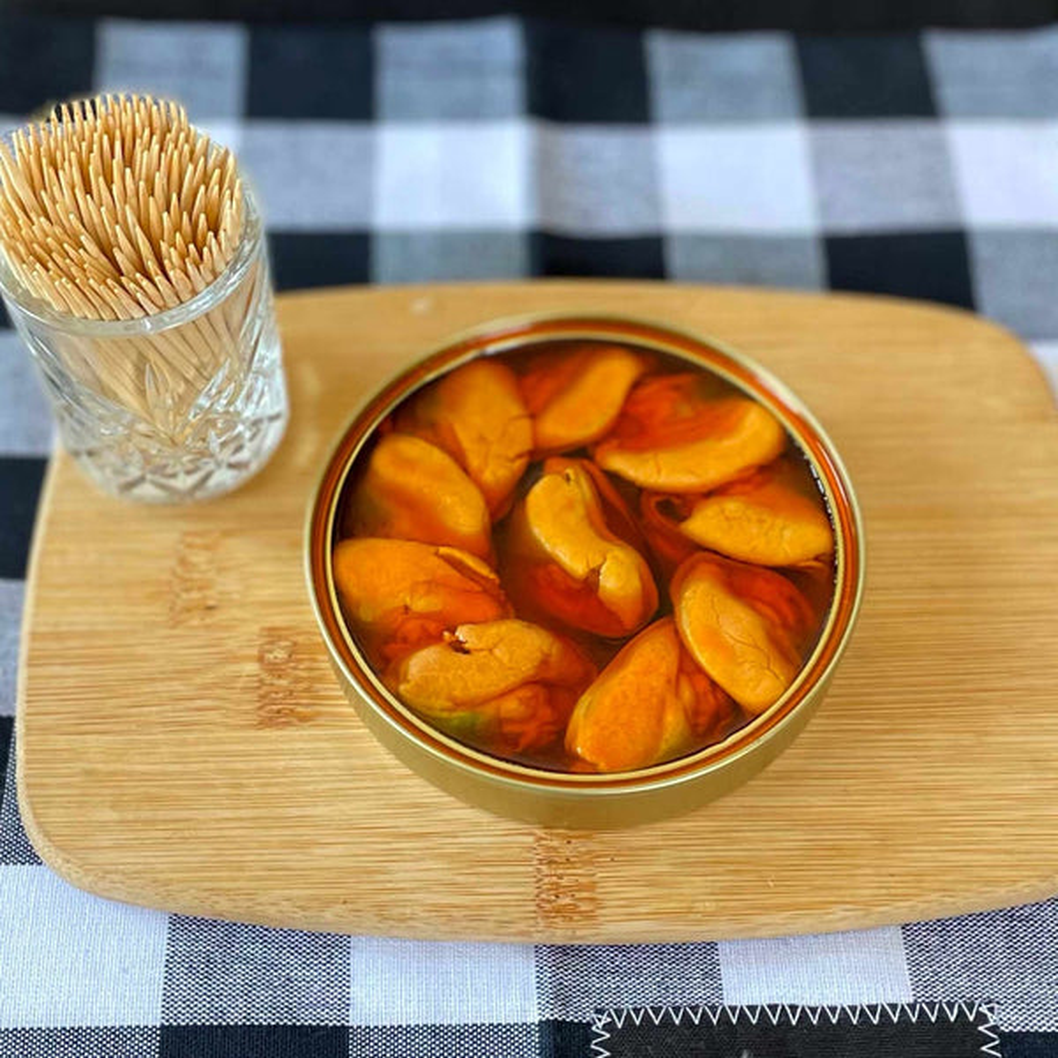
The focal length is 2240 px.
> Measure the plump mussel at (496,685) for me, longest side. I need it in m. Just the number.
0.034
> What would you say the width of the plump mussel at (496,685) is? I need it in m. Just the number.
0.022
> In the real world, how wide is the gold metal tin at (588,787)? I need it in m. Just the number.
0.092
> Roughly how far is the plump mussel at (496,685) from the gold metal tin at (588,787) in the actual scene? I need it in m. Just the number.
0.024
